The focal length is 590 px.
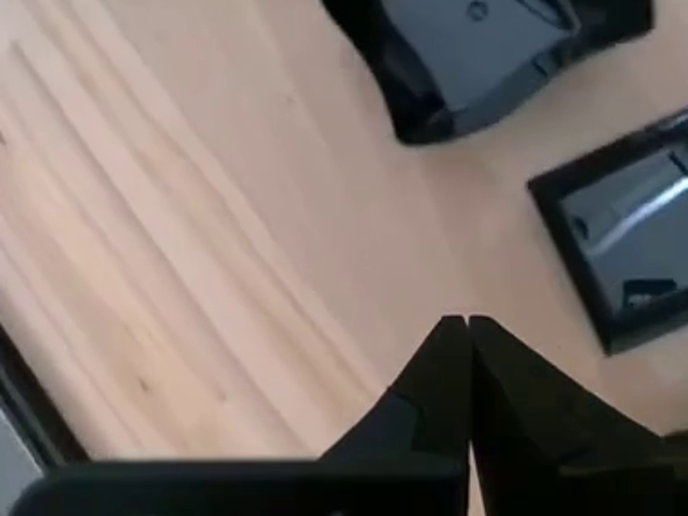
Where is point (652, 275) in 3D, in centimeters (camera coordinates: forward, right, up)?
(17.4, 9.7, -0.5)

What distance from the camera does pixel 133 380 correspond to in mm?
421

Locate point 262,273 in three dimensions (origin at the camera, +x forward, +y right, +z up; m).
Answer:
(0.393, -0.052, -0.010)

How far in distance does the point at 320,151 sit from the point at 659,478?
0.649 feet

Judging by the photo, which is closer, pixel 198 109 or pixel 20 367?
pixel 198 109

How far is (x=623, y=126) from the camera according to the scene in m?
0.191

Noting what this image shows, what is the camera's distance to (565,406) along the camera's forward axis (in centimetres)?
6.8

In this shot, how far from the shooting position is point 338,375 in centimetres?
37.7

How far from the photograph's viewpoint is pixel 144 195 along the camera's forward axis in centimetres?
41.8

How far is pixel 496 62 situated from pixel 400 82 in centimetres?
3.0

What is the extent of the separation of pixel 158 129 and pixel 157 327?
0.134m

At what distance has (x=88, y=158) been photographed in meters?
0.431

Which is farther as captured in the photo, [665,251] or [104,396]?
[104,396]

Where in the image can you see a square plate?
[665, 249]

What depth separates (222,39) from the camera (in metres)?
0.237

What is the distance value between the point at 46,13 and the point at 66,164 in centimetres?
11.0

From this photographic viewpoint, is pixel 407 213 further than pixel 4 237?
No

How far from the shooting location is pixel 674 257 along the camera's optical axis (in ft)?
0.562
